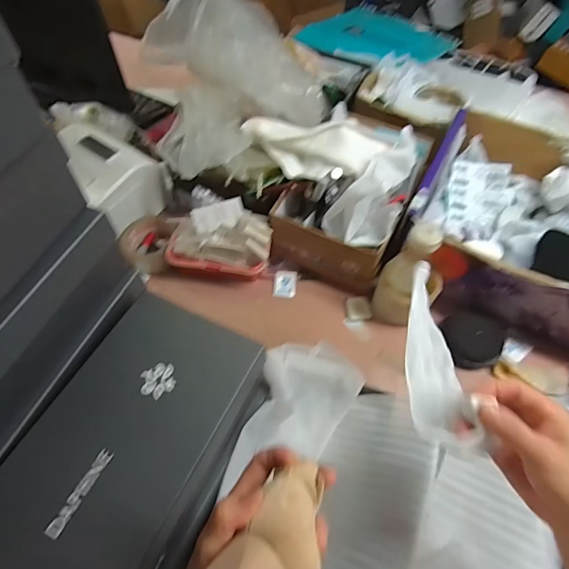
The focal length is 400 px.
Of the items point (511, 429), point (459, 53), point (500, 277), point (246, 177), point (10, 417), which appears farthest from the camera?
point (459, 53)

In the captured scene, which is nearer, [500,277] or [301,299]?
[500,277]

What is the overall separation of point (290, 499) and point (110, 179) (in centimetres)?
56.8

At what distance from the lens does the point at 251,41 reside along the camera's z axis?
2.112 ft

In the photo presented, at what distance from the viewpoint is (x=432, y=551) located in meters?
0.41

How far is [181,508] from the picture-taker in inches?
14.69

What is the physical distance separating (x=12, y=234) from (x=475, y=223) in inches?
26.66

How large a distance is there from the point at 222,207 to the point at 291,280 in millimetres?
168

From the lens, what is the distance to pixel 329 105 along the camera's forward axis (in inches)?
30.74

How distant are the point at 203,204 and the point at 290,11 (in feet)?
5.29

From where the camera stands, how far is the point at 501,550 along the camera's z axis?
41.8 cm

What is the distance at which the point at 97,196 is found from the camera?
638 mm

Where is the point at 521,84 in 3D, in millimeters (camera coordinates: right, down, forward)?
(556, -470, 943)

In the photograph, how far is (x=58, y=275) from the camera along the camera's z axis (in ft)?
1.25

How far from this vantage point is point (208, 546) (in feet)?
0.88

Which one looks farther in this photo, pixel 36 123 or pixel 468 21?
pixel 468 21

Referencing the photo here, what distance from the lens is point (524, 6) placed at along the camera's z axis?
2.15 meters

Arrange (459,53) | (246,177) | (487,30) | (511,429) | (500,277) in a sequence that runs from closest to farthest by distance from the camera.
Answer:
(511,429)
(500,277)
(246,177)
(459,53)
(487,30)

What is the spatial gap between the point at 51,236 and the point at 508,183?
0.74m

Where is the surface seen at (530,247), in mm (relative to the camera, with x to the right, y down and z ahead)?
(390, -59, 637)

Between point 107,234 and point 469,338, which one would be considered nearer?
point 107,234

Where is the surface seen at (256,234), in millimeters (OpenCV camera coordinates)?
(-45, -79, 635)

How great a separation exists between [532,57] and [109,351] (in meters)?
2.66
